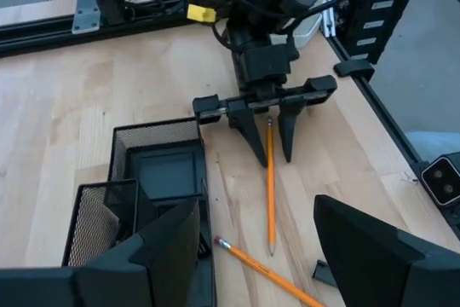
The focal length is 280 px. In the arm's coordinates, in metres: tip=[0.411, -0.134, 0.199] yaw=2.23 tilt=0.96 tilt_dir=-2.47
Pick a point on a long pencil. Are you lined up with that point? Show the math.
Long pencil: pixel (236, 251)
Going straight down, the gripper lands at: (245, 291)
Gap right in the image: about -0.008 m
Gap up in the image: about 0.038 m
Image right, in the arm's axes = (cos(yaw), sin(yaw)) = (cos(2.23), sin(2.23)) = (-0.612, 0.790)
Image up, in the arm's axes = (-sin(yaw), cos(yaw)) = (-0.790, -0.612)
Move = gap right * image right + gap up * image up = -0.008 * (-0.612, 0.790) + 0.038 * (-0.790, -0.612) = (-0.025, -0.030) m
Target = tip + move = (0.411, -0.134) + (-0.025, -0.030) = (0.386, -0.164) m
Length of the move = sqrt((-0.025)^2 + (-0.030)^2) = 0.039 m
Lined up (within 0.02 m)? 0.039 >= 0.02, so no
